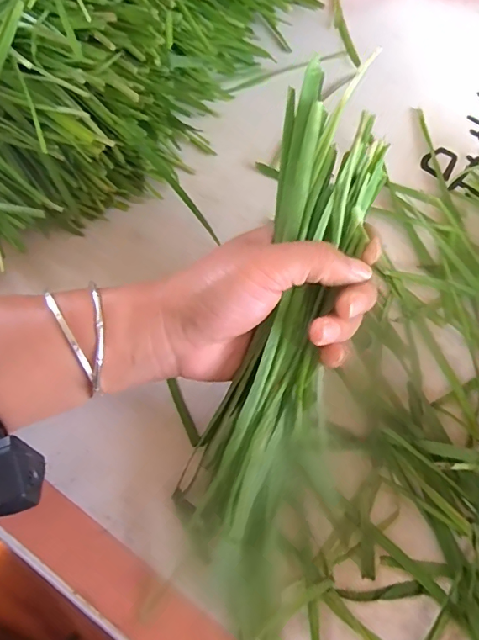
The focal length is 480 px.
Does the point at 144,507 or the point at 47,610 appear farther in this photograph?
the point at 47,610

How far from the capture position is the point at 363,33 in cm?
39.3

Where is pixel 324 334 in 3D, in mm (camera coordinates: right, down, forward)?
(39, 7, 219)

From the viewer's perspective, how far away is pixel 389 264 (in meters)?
0.319

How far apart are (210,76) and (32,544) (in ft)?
1.094

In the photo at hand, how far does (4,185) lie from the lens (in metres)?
0.314

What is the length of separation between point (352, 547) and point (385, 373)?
0.336ft

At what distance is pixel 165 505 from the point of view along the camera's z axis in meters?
0.268

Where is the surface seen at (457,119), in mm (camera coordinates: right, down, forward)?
(165, -151, 367)

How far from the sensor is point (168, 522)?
26.5 cm

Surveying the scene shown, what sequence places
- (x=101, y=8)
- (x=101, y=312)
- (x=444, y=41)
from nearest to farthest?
(x=101, y=312) < (x=101, y=8) < (x=444, y=41)

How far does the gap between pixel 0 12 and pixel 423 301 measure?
0.967 ft

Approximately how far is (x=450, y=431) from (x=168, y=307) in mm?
183

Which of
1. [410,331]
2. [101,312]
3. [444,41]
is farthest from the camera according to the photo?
[444,41]

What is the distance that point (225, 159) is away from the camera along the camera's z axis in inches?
13.66

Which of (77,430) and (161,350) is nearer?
(161,350)

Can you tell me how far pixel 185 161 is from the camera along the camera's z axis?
34.3 cm

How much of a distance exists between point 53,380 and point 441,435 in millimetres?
220

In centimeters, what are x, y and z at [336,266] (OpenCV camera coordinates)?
(4.5, -2.5, 22.3)

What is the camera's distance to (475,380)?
0.297 metres

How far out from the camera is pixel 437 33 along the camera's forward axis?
0.401 metres

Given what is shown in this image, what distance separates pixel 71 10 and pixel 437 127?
0.262 metres

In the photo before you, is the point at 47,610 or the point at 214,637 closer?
the point at 214,637
